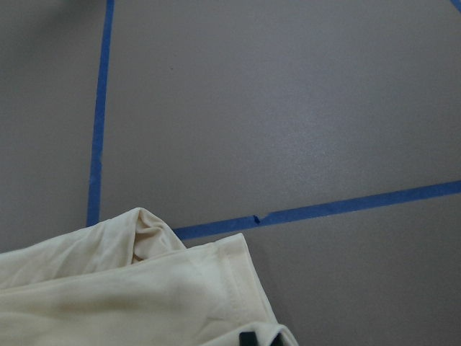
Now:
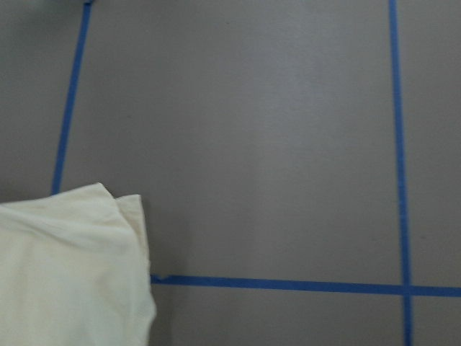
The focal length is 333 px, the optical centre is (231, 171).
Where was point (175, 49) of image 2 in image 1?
[209, 10]
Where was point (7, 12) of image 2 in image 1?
[31, 18]
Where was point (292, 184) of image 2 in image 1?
[383, 87]
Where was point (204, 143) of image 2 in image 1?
[265, 73]
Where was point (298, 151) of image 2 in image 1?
[375, 58]
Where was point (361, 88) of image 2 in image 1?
out of view
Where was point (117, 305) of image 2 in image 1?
[206, 256]
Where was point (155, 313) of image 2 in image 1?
[261, 265]
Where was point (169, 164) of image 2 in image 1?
[231, 99]
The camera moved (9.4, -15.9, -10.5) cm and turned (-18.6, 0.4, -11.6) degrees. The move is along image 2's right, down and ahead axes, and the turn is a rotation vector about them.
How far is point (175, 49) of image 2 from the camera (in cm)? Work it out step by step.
Match in image 1: (209, 10)
Lens distortion: small
Without the rotation = (209, 10) rotated by (18.6, -0.4, 11.6) degrees = (255, -156)
Shift in y = -156 - 49 = -205 px
Pixels from centre = -156 - 171 = -327 px
Depth = (focal length · move down - pixels from centre · move ahead) / shift = (333 · (-15.9) - (-327) · (-10.5)) / (-205) = (-5294.7 - 3433.5) / (-205) = -8728.2 / (-205) = 42.6 cm
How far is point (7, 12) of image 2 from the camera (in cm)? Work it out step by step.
Match in image 1: (31, 18)
Lens distortion: small
Without the rotation = (31, 18) rotated by (18.6, -0.4, 11.6) degrees = (29, -197)
Shift in y = -197 - 12 = -209 px
Pixels from centre = -197 - 171 = -368 px
Depth = (focal length · move down - pixels from centre · move ahead) / shift = (333 · (-15.9) - (-368) · (-10.5)) / (-209) = (-5294.7 - 3864) / (-209) = -9158.7 / (-209) = 43.8 cm
